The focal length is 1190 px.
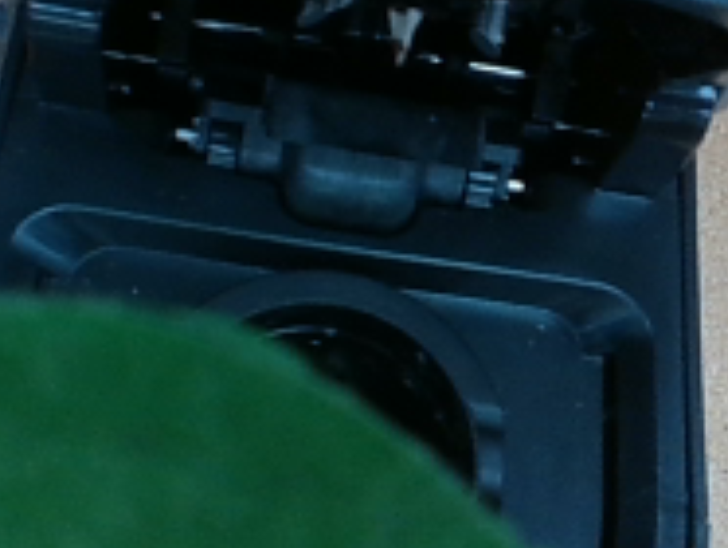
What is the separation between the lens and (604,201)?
20.4 cm

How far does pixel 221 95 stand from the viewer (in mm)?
190

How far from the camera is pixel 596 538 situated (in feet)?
0.626

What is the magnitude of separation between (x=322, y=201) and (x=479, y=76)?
0.133 ft

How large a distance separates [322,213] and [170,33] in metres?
0.041

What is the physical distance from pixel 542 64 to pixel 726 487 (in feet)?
1.034

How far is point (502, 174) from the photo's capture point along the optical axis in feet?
0.657

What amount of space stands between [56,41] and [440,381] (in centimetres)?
7.9

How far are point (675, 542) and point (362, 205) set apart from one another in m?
0.070

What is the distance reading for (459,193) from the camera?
19.8cm

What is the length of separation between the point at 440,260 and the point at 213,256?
3.7 cm

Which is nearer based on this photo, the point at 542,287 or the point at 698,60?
the point at 698,60

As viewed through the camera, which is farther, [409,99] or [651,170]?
[651,170]

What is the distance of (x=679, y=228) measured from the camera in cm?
20.4

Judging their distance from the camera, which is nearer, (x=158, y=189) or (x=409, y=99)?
(x=409, y=99)

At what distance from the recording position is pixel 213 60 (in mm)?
202

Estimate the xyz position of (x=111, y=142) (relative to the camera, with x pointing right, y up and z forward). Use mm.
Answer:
(-41, 21, 193)

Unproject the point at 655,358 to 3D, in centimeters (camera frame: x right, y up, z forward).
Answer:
(4.7, -1.3, 19.4)

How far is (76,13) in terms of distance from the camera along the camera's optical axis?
17.6 cm

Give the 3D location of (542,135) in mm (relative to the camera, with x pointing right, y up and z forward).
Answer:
(32, 25, 214)

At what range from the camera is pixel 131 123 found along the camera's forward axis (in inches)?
7.70
